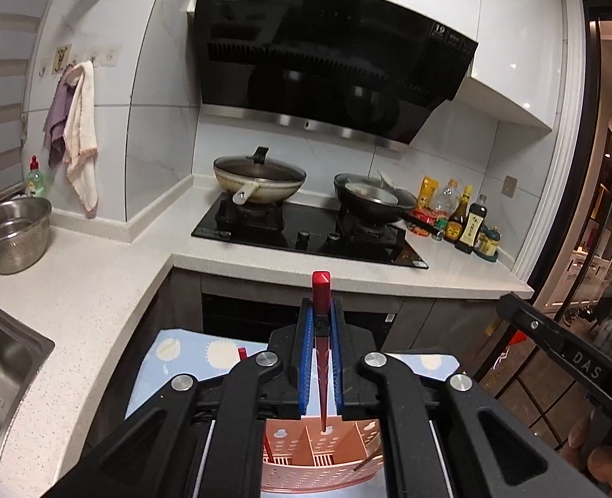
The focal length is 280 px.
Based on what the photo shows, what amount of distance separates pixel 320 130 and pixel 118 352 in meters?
1.01

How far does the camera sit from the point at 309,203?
1.21 meters

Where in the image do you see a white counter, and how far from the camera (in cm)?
[96,283], 46.8 cm

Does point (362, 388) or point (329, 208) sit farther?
point (329, 208)

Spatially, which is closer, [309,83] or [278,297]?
[278,297]

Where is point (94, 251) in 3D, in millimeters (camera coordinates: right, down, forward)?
(-545, 14, 558)

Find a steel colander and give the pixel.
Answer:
(11, 233)

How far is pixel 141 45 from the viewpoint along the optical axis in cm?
42.3

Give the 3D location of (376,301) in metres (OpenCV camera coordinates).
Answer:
(0.204, 0.157, 0.785)

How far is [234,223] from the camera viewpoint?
863mm

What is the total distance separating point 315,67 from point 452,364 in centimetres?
97.4

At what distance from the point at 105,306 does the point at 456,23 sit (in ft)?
3.99

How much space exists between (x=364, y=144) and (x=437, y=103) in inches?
15.15

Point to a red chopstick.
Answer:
(321, 346)

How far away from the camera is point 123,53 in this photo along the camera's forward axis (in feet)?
1.39

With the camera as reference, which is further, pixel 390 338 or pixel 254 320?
pixel 390 338

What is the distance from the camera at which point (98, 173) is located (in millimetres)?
547

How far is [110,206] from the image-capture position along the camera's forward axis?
0.59 meters

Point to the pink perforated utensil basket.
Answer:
(321, 476)

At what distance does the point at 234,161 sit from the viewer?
0.86 meters

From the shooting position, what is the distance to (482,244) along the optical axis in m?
1.07
